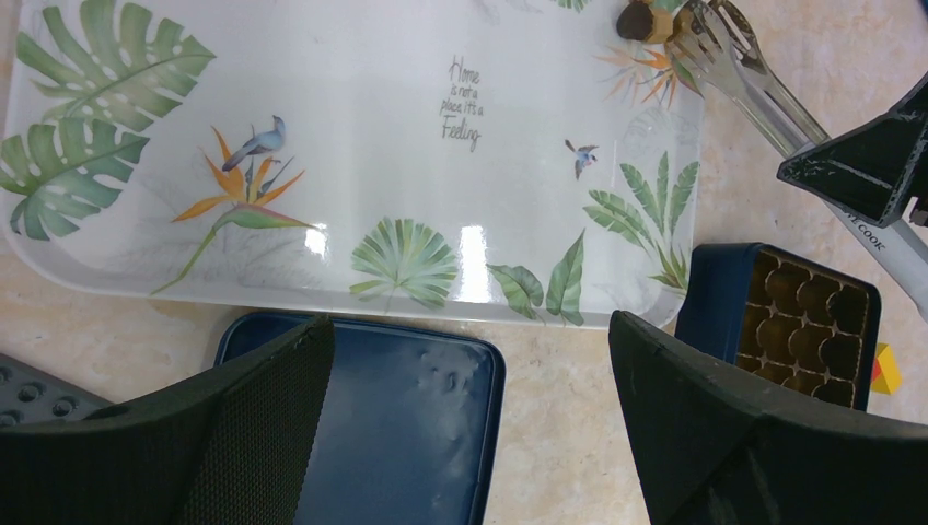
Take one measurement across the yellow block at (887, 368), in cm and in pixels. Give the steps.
Real size: about 4.7 cm
Opposite edges: (884, 392), (891, 349)
Size in pixels = sqrt((891 - 884)^2 + (392 - 349)^2) = 44 px
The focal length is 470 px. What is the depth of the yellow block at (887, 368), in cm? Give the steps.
Distance = focal length * real size / size in pixels = 470 * 4.7 / 44 = 50.2 cm
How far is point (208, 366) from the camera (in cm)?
27.5
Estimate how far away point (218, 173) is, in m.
0.272
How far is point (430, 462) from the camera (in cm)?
32.7
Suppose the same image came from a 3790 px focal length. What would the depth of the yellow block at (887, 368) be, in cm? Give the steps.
Distance = focal length * real size / size in pixels = 3790 * 4.7 / 44 = 404.8 cm
